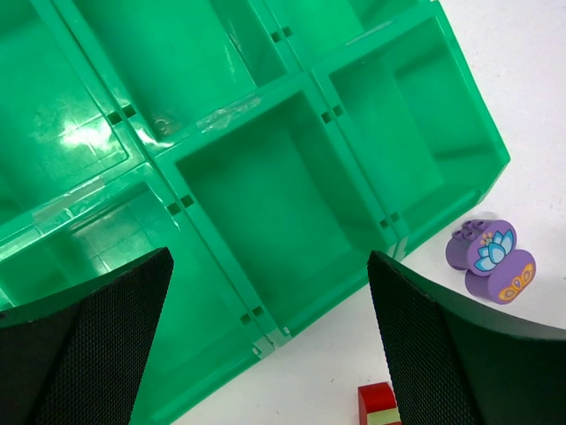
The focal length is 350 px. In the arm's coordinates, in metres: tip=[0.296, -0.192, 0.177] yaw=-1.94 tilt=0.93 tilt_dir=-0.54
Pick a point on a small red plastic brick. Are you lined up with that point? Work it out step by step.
Small red plastic brick: pixel (376, 397)
Spot straight below the gripper: (234, 240)
Offset right in the picture ≈ 0.140 m
Offset up in the picture ≈ -0.153 m
Picture right, in the arm's axes = (cos(yaw), sin(yaw)) = (cos(-1.94), sin(-1.94)) = (-0.361, -0.933)
Picture up, in the arm's axes = (-sin(yaw), cos(yaw)) = (0.933, -0.361)
Move = offset right · picture right + offset up · picture up = 0.140 · (-0.361, -0.933) + (-0.153) · (0.933, -0.361) = (-0.193, -0.075) m
New position = tip + move = (0.296, -0.192) + (-0.193, -0.075) = (0.103, -0.267) m
Length of the move = √((-0.193)² + (-0.075)²) = 0.207 m
Lined up (within 0.02 m)? 0.207 ≥ 0.02, so no
